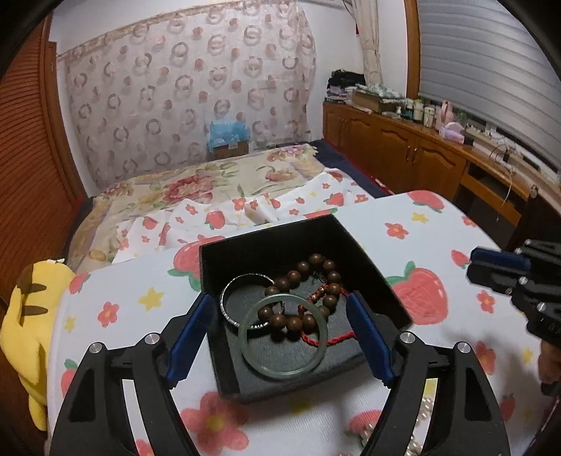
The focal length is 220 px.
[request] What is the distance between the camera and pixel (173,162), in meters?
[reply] About 1.73 meters.
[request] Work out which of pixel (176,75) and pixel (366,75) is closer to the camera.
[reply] Pixel (176,75).
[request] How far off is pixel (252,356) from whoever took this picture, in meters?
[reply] About 0.16 meters.
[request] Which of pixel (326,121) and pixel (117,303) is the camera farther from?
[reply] Pixel (326,121).
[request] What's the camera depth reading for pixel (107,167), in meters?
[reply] About 1.46 meters.
